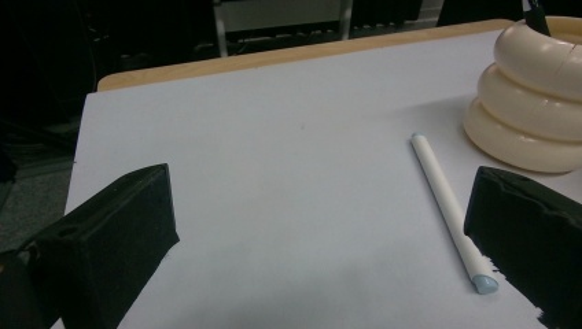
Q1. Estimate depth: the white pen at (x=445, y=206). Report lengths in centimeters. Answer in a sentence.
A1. The camera sees the white pen at (x=445, y=206) at a depth of 20.8 centimeters.

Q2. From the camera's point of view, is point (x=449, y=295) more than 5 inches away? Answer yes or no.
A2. yes

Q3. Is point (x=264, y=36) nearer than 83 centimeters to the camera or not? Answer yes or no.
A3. no

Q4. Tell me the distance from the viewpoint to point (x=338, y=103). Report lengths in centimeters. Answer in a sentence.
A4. Point (x=338, y=103) lies at roughly 32.5 centimeters from the camera.

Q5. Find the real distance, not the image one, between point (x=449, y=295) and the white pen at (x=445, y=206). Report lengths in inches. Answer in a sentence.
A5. Measured in 3D, the distance from point (x=449, y=295) to the white pen at (x=445, y=206) is 2.5 inches.

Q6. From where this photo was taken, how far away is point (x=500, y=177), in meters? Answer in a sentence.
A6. From the viewpoint of this photo, point (x=500, y=177) is 0.076 meters away.

